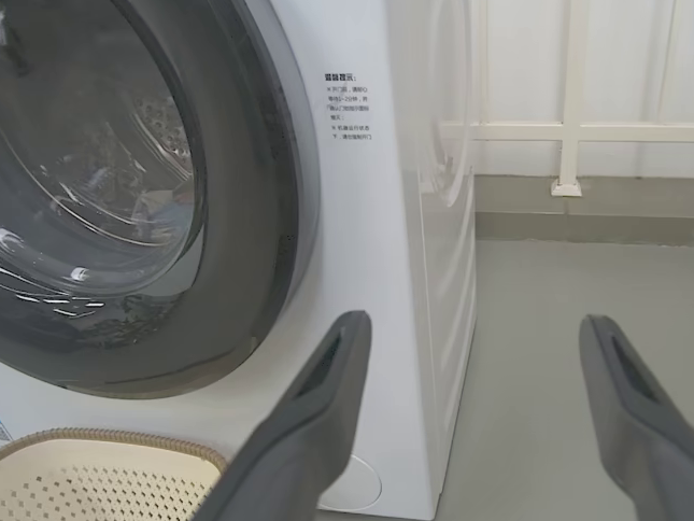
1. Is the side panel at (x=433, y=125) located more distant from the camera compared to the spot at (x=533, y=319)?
Nope
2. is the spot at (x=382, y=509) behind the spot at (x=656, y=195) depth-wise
Nope
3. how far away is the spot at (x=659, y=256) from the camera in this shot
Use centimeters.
102.2 centimetres
